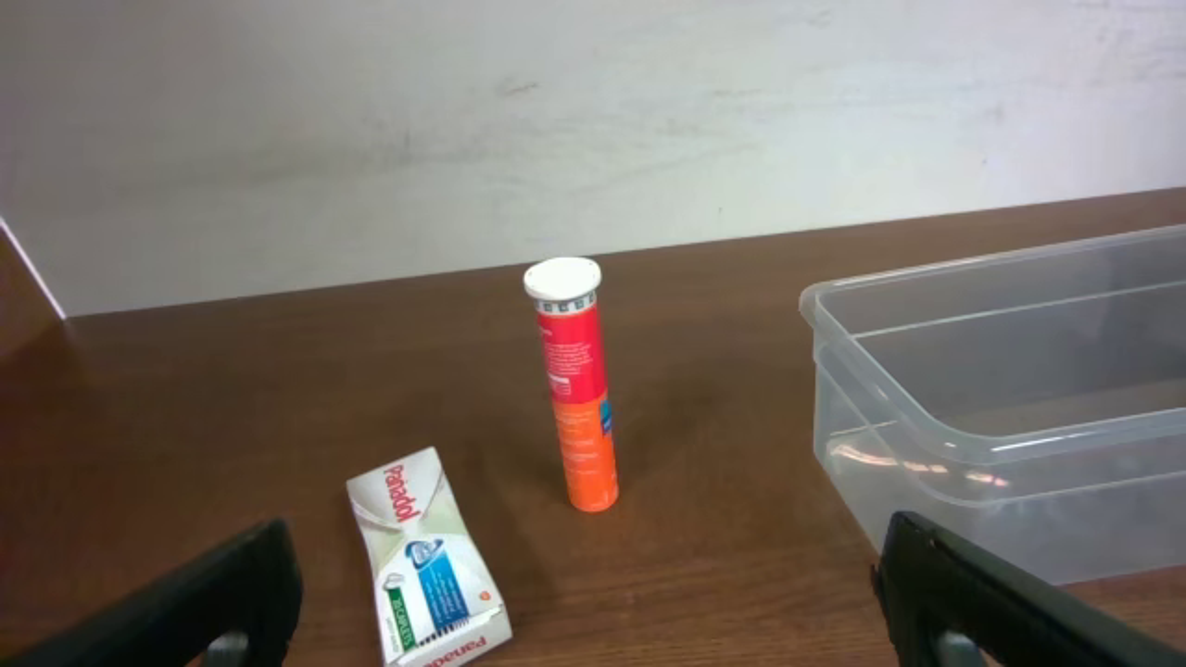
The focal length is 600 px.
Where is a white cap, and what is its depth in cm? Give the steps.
Position in the image: (562, 278)
Endpoints: (525, 279), (599, 279)
Size in pixels = 599 − 525 = 74 px
Real size ≈ 3.3 cm
Distance = focal length × real size ÷ size in pixels = 600 × 3.3 ÷ 74 = 26.8 cm
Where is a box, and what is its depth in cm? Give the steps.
Position in the image: (438, 601)
Endpoints: (372, 580), (474, 546)
Size in pixels = √((474 − 372)² + (580 − 546)²) = 108 px
Real size ≈ 4.6 cm
Distance = focal length × real size ÷ size in pixels = 600 × 4.6 ÷ 108 = 25.6 cm
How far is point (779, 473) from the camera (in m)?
0.34
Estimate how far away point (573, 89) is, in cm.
55.8
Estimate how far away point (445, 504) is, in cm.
30.4
